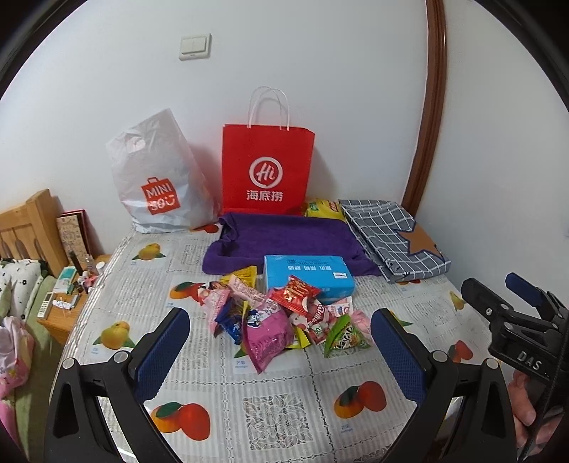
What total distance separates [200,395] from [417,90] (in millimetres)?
1008

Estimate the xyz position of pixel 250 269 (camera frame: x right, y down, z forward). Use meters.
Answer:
(-0.050, 0.038, 0.366)

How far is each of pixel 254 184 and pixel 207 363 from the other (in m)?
0.44

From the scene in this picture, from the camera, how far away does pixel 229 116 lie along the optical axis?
527 mm

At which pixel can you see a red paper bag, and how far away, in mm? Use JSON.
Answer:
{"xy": [267, 167], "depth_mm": 530}

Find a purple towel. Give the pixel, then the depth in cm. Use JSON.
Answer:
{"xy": [288, 238], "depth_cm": 56.6}

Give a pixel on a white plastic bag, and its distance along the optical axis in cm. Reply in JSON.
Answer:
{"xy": [160, 181], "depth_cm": 45.1}

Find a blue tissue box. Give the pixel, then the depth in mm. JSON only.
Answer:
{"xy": [308, 276], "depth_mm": 366}

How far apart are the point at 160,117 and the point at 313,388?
56.4cm

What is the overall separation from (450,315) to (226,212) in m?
0.63

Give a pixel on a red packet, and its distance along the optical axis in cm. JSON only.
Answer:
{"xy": [293, 294], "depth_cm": 30.2}

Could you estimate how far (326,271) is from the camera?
1.242 feet

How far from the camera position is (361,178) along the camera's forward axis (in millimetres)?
708

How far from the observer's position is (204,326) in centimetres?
32.4

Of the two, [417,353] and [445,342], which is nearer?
[417,353]

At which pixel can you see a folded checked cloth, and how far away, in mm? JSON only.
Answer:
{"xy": [391, 235], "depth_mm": 599}

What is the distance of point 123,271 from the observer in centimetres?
39.2

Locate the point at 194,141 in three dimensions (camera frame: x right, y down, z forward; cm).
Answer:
(-25.0, -30.8, 54.8)

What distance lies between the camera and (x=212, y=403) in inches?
8.62

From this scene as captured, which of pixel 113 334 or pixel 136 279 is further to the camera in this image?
pixel 136 279

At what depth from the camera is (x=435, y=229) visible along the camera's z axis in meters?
0.65

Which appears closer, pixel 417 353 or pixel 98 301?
pixel 417 353

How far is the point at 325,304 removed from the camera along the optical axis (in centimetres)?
37.4
